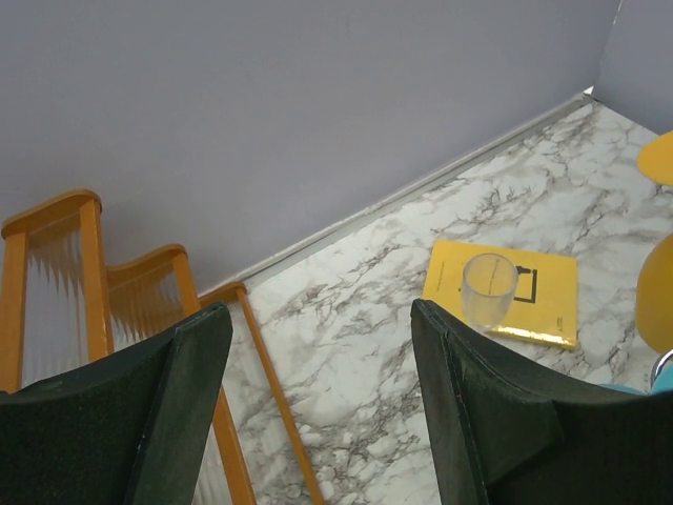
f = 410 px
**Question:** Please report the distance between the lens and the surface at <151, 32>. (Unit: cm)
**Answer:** 43.4 cm.

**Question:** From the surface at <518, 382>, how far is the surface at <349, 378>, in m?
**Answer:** 0.544 m.

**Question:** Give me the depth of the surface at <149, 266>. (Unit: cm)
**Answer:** 57.4 cm.

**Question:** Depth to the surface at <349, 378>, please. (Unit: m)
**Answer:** 0.597 m.

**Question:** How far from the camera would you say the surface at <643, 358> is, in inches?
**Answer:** 21.2 in.

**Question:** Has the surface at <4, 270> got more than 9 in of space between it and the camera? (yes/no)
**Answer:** Yes.

